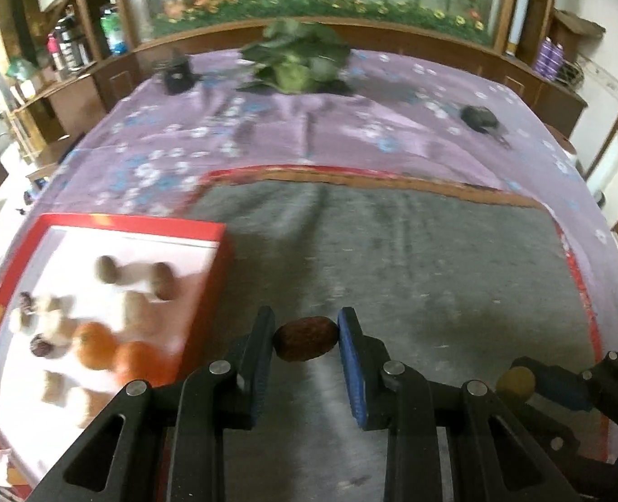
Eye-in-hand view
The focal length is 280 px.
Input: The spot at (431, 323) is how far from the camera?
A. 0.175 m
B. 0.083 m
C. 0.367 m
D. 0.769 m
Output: A
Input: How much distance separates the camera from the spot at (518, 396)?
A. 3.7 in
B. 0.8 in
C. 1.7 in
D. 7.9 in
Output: A
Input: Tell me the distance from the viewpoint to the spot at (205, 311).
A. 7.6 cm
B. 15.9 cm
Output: B
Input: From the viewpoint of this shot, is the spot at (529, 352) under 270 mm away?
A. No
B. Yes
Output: B
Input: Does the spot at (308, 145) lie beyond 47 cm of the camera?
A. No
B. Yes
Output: A
